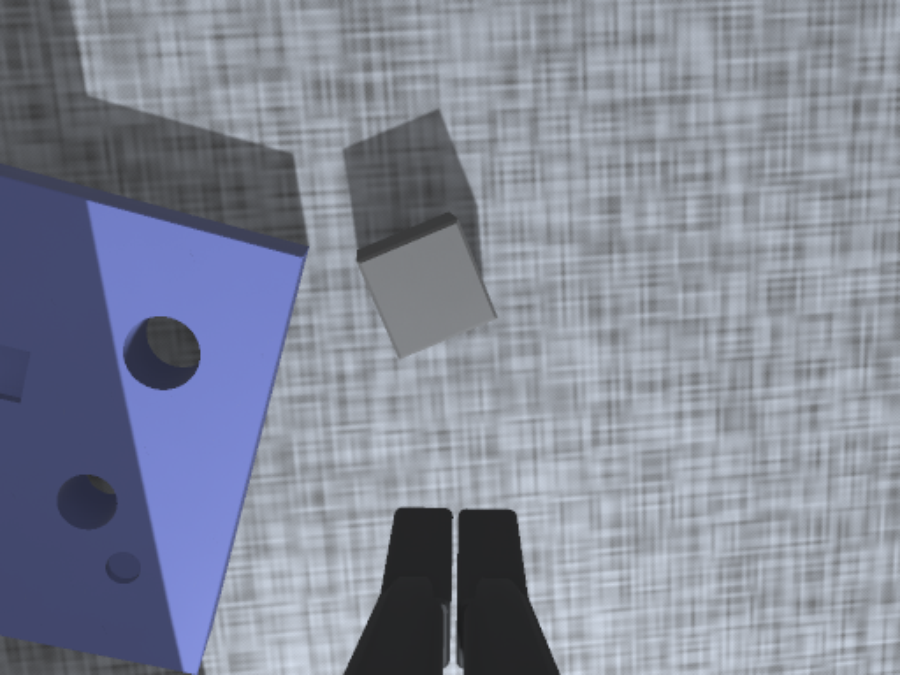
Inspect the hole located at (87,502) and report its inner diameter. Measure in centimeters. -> Roughly 2 centimetres
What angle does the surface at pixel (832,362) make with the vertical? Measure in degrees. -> Roughly 90°
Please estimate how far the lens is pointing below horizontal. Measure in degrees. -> Roughly 77°
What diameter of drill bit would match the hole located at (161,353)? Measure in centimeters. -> Roughly 3 centimetres
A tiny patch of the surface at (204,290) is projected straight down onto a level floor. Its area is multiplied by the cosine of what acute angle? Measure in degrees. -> Roughly 0°
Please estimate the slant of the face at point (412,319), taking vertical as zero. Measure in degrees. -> Roughly 90°
